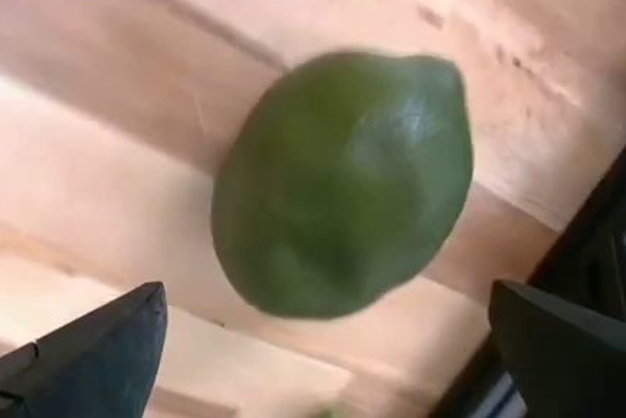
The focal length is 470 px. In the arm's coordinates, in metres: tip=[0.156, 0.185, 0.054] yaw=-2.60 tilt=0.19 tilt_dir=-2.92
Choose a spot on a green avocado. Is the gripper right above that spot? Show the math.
Green avocado: at (340, 182)
Where the gripper would land: (307, 237)
Gap right in the image ~ 0.009 m
Gap up in the image ~ 0.018 m
Image right, in the arm's axes = (cos(yaw), sin(yaw)) = (cos(-2.60), sin(-2.60)) = (-0.857, -0.516)
Image up, in the arm's axes = (-sin(yaw), cos(yaw)) = (0.516, -0.857)
Move = gap right * image right + gap up * image up = 0.009 * (-0.857, -0.516) + 0.018 * (0.516, -0.857) = (0.002, -0.020) m
Goal = tip + move = (0.156, 0.185) + (0.002, -0.020) = (0.158, 0.165) m
Length of the move = sqrt(0.002**2 + (-0.020)**2) = 0.02010 m
Lined up (within 0.02 m)? 0.02010 >= 0.02, so no
